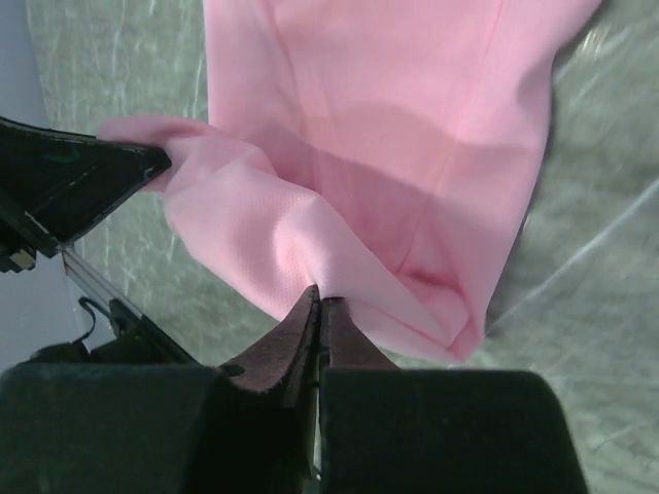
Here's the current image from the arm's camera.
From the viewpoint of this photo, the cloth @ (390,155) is 226mm away.
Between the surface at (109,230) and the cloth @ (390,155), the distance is 466mm.
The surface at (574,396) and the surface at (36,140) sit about 307mm from each other.
